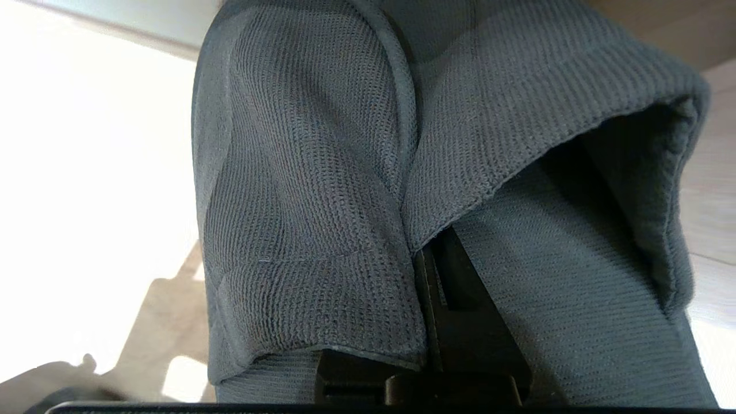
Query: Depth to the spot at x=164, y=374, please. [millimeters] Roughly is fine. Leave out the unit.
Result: 470
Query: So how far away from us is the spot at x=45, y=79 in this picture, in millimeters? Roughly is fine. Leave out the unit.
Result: 472
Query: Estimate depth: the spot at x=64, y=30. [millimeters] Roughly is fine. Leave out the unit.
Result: 468
